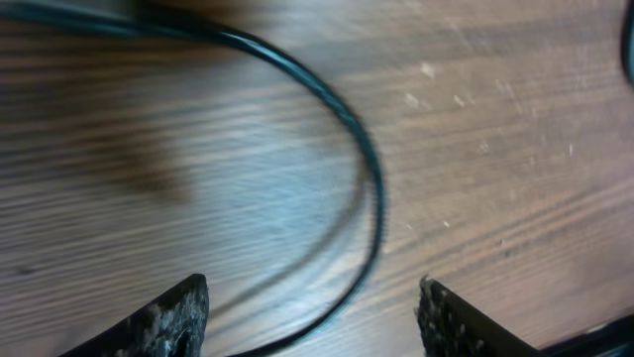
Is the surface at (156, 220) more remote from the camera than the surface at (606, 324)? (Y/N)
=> N
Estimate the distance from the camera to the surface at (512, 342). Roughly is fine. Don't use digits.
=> six centimetres
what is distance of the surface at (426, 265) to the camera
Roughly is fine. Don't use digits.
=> seventeen centimetres
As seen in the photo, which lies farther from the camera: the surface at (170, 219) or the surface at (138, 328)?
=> the surface at (170, 219)
